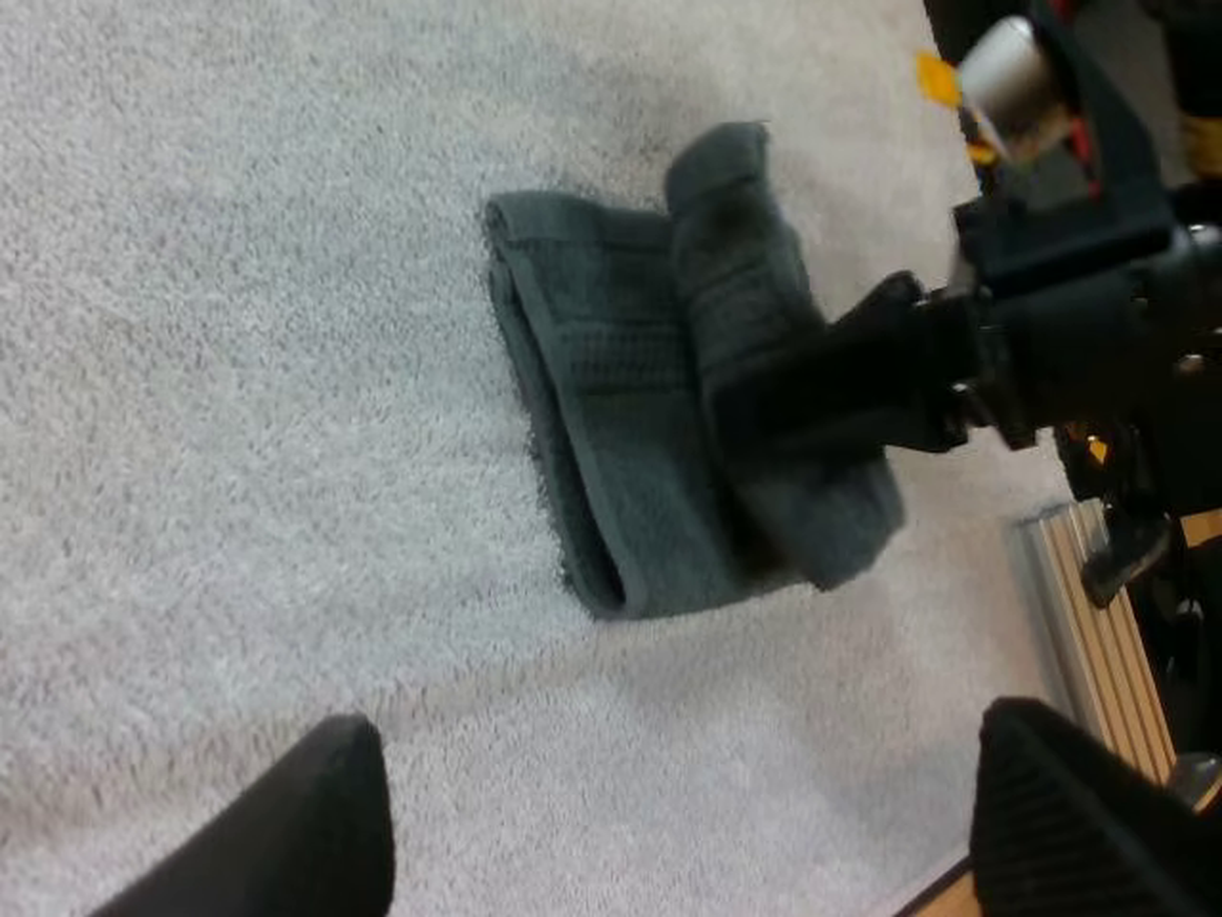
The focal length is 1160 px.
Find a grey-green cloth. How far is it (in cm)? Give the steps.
Pixel: (631, 310)
Endpoints: (632, 212), (751, 593)
Span in the image = √((751 - 632)² + (593 - 212)²) = 399 px
True span ≈ 14.5 cm
Distance = focal length × true span / span in the image = 1160 × 14.5 / 399 = 42.2 cm
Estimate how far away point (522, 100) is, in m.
0.405
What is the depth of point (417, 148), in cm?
36.5
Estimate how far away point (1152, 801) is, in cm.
8.0
